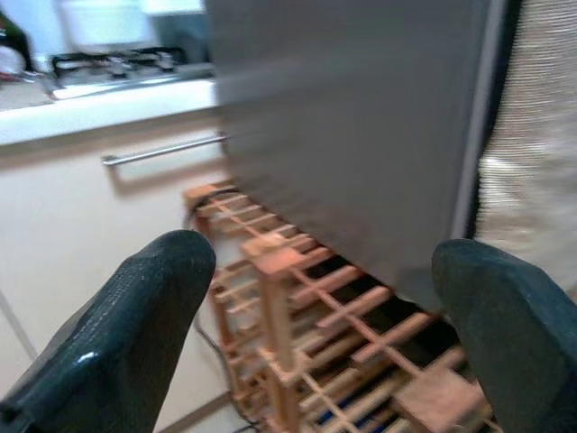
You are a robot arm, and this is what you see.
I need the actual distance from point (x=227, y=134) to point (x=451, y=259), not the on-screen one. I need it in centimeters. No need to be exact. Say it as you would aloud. Fifty-three centimetres.
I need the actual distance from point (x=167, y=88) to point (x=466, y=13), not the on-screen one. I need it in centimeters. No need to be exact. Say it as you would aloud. Forty-four centimetres.
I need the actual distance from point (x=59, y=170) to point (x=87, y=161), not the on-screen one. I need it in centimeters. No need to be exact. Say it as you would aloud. Four centimetres.
